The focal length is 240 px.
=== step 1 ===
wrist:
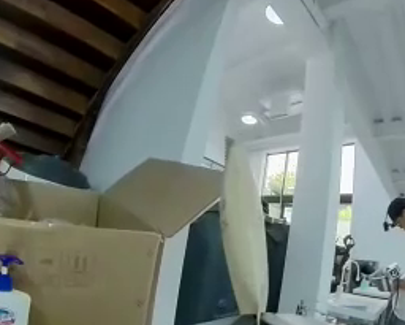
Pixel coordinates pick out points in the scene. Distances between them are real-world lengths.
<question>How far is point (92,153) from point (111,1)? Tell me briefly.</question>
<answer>Around 3.9 feet, point to point.</answer>
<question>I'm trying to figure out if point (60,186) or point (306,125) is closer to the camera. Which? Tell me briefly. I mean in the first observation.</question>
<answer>Should be point (60,186).</answer>
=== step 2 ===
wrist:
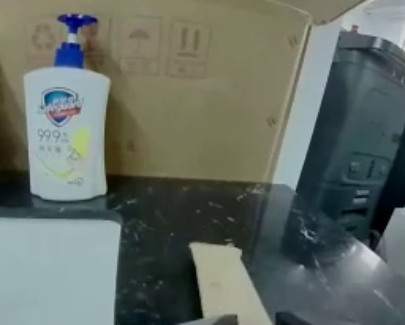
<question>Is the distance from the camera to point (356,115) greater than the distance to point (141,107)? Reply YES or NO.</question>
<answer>YES</answer>
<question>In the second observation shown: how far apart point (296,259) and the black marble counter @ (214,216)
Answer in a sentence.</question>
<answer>The distance is about 0.4 feet.</answer>
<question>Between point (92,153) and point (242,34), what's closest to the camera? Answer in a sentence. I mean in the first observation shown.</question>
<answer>That would be point (92,153).</answer>
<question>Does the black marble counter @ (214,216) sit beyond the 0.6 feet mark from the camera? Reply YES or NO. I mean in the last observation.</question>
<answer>YES</answer>
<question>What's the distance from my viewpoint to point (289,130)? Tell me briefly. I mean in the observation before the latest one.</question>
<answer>Around 22.1 feet.</answer>
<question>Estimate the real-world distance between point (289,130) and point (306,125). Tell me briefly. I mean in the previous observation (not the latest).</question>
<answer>Approximately 18.2 feet.</answer>
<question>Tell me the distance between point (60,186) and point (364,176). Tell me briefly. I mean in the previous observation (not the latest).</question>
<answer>Straight line: 19.1 feet.</answer>
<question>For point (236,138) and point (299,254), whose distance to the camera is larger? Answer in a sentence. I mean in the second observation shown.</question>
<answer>Point (236,138) is deeper.</answer>
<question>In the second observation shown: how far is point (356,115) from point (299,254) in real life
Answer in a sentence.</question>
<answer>It comes to 2.5 feet.</answer>
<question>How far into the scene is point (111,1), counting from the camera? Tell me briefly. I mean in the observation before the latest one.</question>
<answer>4.8 feet from the camera.</answer>
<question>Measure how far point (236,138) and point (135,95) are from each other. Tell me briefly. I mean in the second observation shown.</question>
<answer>Just about 0.5 feet.</answer>
